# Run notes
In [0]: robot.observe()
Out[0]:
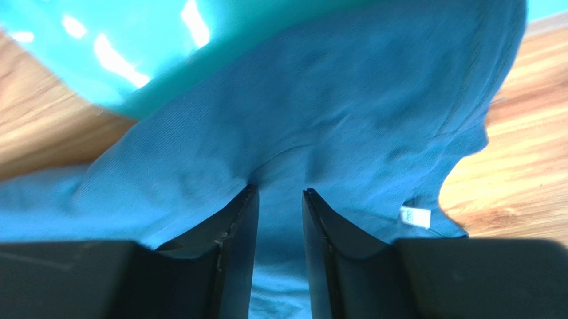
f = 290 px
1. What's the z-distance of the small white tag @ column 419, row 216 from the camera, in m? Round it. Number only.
0.19
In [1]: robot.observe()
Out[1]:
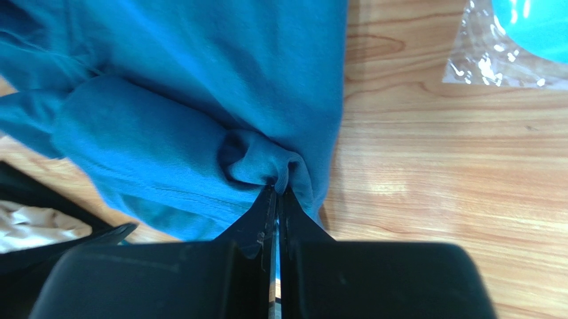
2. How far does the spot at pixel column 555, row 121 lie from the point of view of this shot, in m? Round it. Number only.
0.10
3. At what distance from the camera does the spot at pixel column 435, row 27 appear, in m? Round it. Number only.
0.09
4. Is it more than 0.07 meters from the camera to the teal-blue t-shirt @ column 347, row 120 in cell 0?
Yes.
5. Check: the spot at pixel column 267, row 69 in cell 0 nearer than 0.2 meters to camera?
Yes.
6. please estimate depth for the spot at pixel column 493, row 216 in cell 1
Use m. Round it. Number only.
0.15
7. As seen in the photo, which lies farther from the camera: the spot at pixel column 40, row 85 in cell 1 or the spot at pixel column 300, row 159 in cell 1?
spot at pixel column 40, row 85 in cell 1
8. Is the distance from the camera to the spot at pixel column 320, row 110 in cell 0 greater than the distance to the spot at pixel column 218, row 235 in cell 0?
Yes.
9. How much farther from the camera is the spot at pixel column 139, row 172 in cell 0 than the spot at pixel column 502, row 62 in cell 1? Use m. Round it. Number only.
0.05
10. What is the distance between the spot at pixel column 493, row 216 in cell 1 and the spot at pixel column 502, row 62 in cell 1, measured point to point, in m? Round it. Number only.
0.09
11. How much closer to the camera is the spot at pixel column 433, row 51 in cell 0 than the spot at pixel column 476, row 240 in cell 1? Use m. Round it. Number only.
0.06
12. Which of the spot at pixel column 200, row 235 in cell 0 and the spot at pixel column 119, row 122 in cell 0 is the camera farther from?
spot at pixel column 119, row 122 in cell 0
